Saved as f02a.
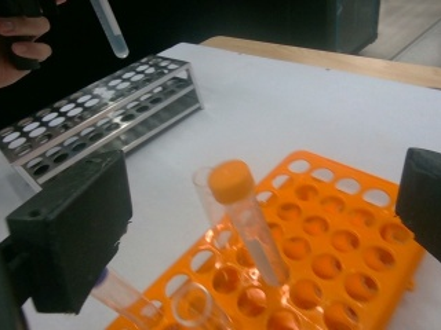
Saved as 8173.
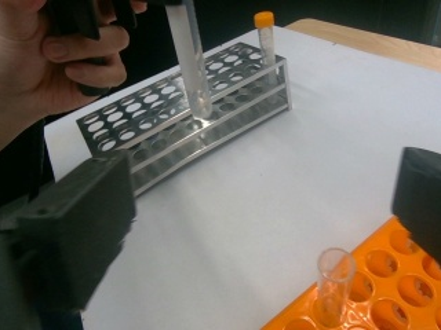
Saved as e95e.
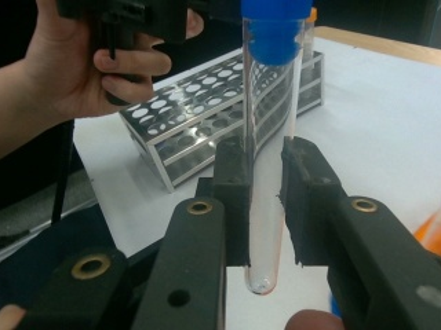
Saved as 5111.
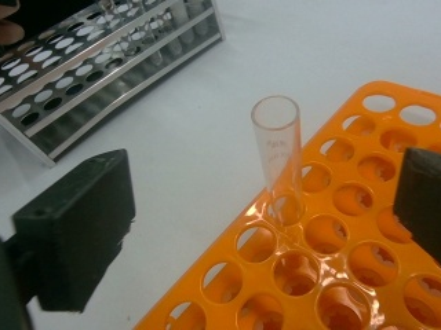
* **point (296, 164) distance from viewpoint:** 108 millimetres
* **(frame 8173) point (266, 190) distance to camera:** 310 millimetres
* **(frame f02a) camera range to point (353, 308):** 158 millimetres
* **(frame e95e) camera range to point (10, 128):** 297 millimetres
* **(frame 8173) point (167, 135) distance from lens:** 344 millimetres
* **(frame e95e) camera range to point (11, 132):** 301 millimetres
